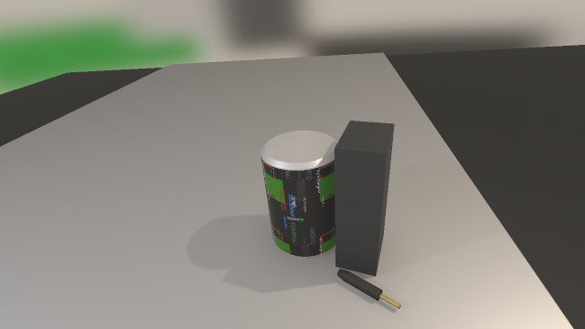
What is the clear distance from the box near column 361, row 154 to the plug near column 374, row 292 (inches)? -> 0.2
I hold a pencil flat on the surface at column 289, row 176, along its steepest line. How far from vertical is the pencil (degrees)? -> 0
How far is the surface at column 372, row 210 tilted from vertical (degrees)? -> 0
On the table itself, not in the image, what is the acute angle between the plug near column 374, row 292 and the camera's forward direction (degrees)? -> 47
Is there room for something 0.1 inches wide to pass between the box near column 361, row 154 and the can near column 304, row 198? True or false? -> true
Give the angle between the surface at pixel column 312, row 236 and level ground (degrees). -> 90
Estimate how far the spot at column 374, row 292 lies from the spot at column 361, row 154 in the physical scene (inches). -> 4.8
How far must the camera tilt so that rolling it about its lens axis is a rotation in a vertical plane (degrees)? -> 30
